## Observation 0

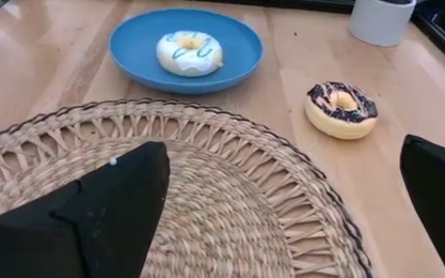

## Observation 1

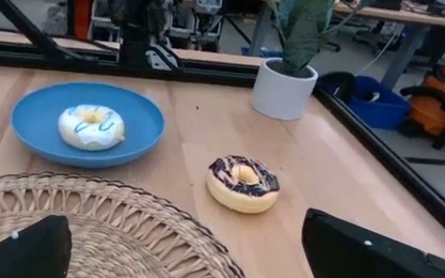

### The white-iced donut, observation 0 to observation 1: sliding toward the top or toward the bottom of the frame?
Toward the bottom

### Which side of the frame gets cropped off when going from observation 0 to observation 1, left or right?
Left

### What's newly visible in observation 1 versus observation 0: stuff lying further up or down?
Up

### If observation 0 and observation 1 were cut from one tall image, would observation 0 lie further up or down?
Down

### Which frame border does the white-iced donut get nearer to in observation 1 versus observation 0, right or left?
Left

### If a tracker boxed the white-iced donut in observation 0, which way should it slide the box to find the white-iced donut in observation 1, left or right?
Left

